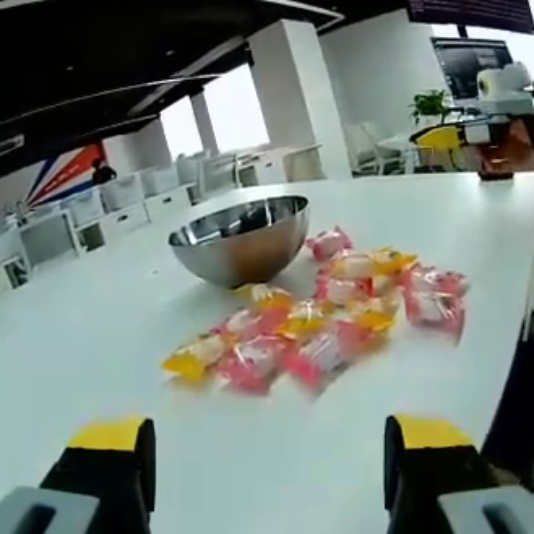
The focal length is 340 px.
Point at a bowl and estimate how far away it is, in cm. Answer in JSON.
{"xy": [242, 244], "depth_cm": 37.7}
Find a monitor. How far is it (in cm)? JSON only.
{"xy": [461, 55], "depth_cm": 81.9}
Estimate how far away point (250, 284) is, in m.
0.426
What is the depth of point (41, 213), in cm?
200.0
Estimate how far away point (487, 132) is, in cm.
34.6
